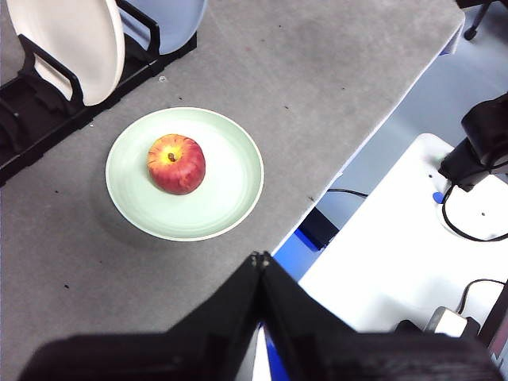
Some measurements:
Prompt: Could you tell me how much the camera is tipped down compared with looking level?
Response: 62 deg.

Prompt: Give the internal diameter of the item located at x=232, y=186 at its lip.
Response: 182 mm.

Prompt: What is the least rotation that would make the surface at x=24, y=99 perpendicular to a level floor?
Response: 86 deg.

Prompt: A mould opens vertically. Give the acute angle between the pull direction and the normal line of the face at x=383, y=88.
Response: 0 deg.

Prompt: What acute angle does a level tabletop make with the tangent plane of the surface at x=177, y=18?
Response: 52 deg.

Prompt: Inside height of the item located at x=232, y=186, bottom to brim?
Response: 18 mm.

